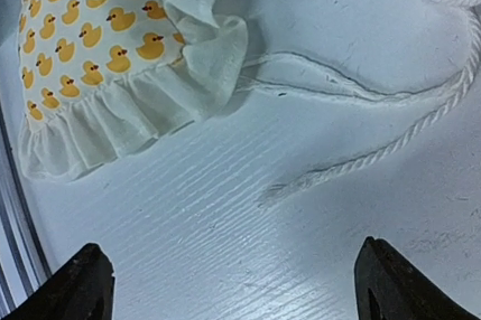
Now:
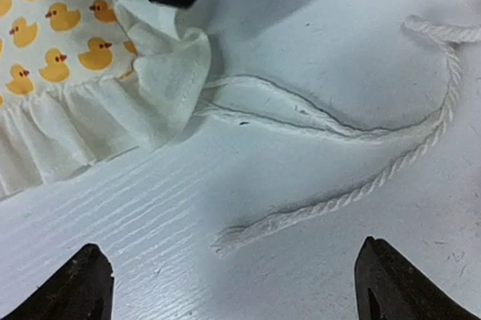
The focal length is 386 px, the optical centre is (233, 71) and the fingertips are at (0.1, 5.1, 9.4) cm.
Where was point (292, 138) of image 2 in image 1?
[324, 105]
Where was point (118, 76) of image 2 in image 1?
[170, 63]
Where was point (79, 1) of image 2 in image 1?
[133, 4]
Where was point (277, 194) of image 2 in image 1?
[312, 154]
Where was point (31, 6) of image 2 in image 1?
[95, 12]
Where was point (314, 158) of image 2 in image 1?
[344, 121]
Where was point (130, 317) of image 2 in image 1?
[191, 268]
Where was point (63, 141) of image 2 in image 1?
[131, 120]
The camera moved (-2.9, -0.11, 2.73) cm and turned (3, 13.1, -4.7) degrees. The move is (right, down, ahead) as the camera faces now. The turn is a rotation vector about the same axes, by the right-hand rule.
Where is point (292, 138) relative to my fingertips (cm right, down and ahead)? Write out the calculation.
Match in image 1: (324, 105)
Lens distortion: small
Corrected for the turn = (324, 105) rotated by (-3, -13.1, 4.7) degrees = (231, 128)
Disparity in x = 231 - 292 = -61 px
Pixels from centre = 231 - 233 = -2 px
Depth = (focal length * move right - pixels from centre * move ahead) / disparity = (386 * (-2.9) - (-2) * 2.73) / (-61) = (-1119.4 - (-5.46)) / (-61) = -1113.94 / (-61) = 18.3 cm
Right of the camera = (x - centre x) * depth / focal length = (292 - 233) * 18.3 / 386 = 2.8 cm
Down from the camera = (y - centre y) * depth / focal length = (138 - 71) * 18.3 / 386 = 3.2 cm
From the fingertips = (right, down, depth) - fingertips = (2.8, 3.2, 18.3) - (0.1, 5.1, 9.4) = (2.7, -1.9, 8.9) cm
Between the fingers? no
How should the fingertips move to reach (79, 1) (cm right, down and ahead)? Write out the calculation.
Match in image 1: (133, 4)
Lens distortion: too large to triangulate
Depth by eye ~ 17.2 cm
Right of the camera ~ -7.4 cm
Down from the camera ~ -3.4 cm
From the fingertips = (right, down, depth) - fingertips = (-7.4, -3.4, 17.2) - (0.1, 5.1, 9.4) = (-7.5, -8.5, 7.8) cm
Between the fingers? no
